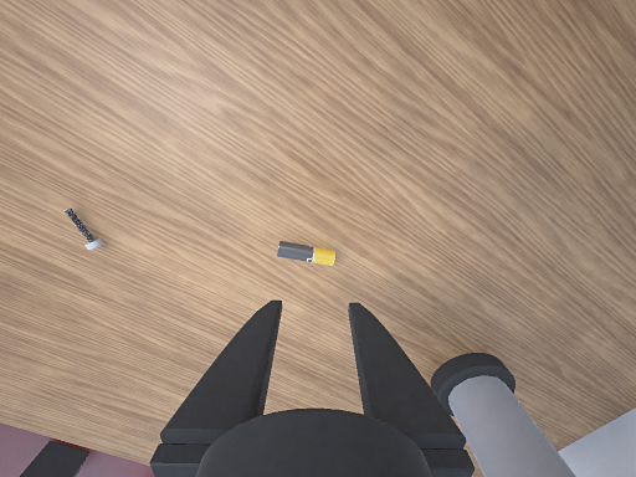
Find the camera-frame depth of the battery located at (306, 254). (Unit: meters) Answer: 0.210 m
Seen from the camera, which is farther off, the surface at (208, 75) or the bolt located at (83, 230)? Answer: the bolt located at (83, 230)
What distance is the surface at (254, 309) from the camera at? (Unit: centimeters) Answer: 25.0 cm
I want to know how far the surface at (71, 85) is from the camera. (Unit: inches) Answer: 6.7 in
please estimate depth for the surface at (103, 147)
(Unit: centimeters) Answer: 18.6 cm
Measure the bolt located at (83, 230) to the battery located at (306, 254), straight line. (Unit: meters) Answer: 0.186 m
